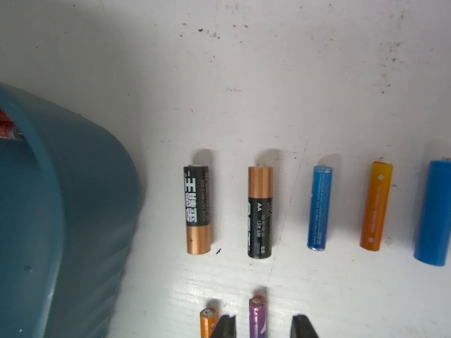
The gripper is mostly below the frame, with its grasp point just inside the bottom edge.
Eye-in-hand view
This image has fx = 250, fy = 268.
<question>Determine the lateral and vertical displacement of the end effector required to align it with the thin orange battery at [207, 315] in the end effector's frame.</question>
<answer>Left by 3.2 cm, then down by 4.4 cm.</answer>
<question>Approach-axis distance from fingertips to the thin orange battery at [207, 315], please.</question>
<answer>4.0 cm.</answer>
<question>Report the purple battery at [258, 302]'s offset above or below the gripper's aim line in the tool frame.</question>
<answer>Down by 3.5 cm.</answer>
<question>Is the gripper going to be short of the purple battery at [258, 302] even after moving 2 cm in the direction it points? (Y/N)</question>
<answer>Y.</answer>
